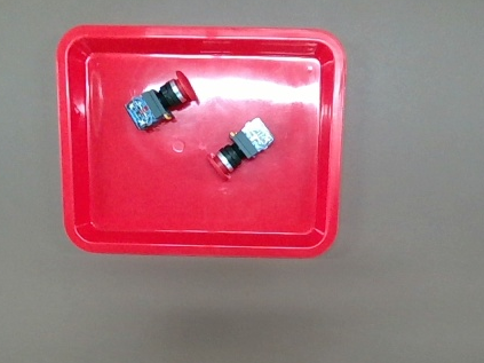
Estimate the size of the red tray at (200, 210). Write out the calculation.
Real span: about 33.1 cm
Edges: (61, 138), (341, 144)
Apparent span = sqrt((341 - 61)^2 + (144 - 138)^2) = 280 px
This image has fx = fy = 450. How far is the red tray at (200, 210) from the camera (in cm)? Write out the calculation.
Depth = focal length * real span / apparent span = 450 * 33.1 / 280 = 53.2 cm
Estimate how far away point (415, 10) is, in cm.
51.7
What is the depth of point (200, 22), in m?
0.523
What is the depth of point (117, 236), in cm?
55.5
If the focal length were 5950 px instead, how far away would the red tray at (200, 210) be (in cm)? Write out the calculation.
Depth = focal length * real span / apparent span = 5950 * 33.1 / 280 = 703.4 cm
